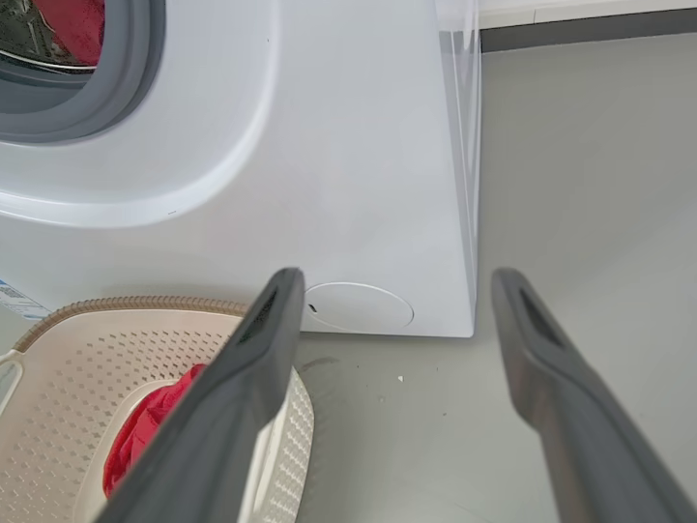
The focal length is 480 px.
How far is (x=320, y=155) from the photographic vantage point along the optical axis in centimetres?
31.0

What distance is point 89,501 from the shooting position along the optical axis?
20.73 inches

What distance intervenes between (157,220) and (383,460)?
0.315 meters

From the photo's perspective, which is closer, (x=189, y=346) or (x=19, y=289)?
(x=189, y=346)

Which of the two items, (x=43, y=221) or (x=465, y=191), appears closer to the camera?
(x=465, y=191)

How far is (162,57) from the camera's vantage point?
0.976 ft

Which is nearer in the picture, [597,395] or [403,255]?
[597,395]

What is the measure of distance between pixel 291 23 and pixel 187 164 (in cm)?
17.1

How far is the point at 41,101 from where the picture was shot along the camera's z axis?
0.382 metres

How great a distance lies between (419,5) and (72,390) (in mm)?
532

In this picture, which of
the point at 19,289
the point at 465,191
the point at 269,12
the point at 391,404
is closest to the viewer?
the point at 269,12

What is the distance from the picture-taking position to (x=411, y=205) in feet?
1.104

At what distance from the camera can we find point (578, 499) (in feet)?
0.209

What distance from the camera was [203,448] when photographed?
0.069 metres

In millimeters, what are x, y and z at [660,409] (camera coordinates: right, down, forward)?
(305, 145, 432)

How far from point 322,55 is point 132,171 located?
0.218 m

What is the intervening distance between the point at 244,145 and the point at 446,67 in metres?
0.147

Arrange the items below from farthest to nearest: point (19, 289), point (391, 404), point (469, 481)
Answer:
point (19, 289), point (391, 404), point (469, 481)

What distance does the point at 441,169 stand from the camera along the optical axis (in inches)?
11.91

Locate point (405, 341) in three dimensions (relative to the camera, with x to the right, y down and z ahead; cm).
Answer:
(6.6, 9.3, 54.4)

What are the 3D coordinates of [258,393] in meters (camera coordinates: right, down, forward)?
(-0.015, 0.023, 0.083)

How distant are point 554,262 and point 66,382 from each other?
0.570 meters

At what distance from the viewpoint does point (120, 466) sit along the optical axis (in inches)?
19.40
